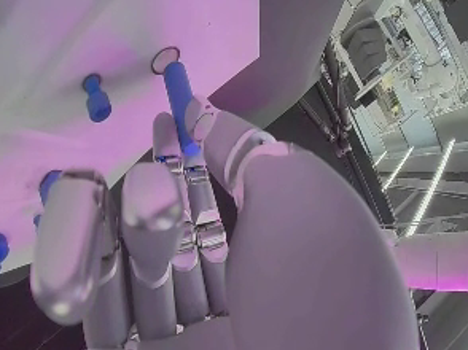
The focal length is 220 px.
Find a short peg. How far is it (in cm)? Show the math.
Location: (96, 97)
Edge pixels: (90, 75), (102, 122)
Span in pixels = sqrt((102 - 90)^2 + (122 - 75)^2) = 49 px
Actual span: about 2.4 cm
Distance from the camera = focal length * actual span / span in pixels = 220 * 2.4 / 49 = 10.8 cm
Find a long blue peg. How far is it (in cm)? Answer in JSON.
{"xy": [177, 94], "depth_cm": 13.2}
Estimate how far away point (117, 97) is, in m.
0.133
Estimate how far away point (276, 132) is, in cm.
66.0
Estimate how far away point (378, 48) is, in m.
1.437
